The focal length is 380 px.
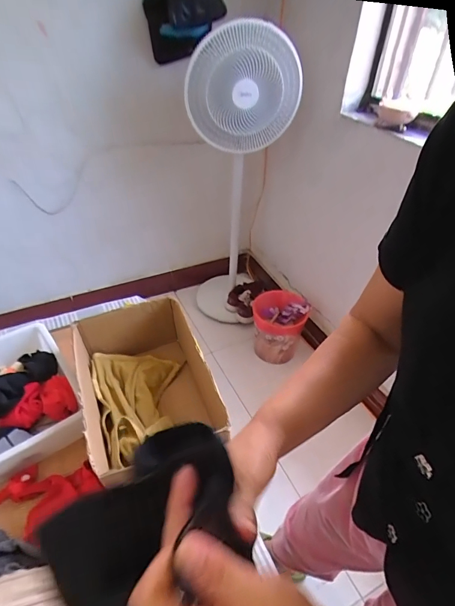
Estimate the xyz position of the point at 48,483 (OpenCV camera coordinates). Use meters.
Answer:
(-0.371, 0.375, 0.781)

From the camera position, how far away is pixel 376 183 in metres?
1.45

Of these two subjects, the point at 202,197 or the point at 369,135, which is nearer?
the point at 369,135

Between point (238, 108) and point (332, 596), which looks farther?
point (238, 108)

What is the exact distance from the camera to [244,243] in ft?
6.29

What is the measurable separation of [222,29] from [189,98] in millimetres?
211

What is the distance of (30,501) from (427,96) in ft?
5.39

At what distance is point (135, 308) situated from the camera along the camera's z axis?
3.090 ft

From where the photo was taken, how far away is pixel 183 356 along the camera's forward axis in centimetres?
103.9

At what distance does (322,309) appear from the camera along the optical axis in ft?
5.74

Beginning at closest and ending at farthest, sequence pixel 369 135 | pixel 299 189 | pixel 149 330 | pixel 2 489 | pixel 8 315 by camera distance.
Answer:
pixel 2 489, pixel 149 330, pixel 369 135, pixel 299 189, pixel 8 315

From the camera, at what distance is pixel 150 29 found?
1.29 metres

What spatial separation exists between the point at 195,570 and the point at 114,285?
1.75 metres

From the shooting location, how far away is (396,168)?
4.615ft

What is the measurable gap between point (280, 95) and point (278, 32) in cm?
17.9

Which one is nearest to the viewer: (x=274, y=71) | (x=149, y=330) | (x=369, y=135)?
(x=149, y=330)

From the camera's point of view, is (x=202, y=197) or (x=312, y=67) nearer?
(x=312, y=67)

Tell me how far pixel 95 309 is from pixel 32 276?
2.019 ft

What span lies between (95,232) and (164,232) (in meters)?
0.30

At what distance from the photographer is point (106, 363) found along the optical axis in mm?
957

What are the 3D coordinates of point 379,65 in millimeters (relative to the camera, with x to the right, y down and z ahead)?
(481, -753, 1192)

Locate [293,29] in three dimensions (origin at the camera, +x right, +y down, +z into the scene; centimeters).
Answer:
(20.4, -84.8, 116.5)

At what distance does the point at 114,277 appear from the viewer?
1804 mm
